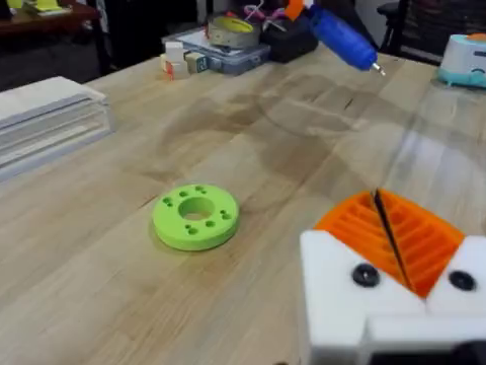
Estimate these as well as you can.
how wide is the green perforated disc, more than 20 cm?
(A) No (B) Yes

A

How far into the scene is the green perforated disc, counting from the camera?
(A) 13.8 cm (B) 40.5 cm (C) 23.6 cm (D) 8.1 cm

B

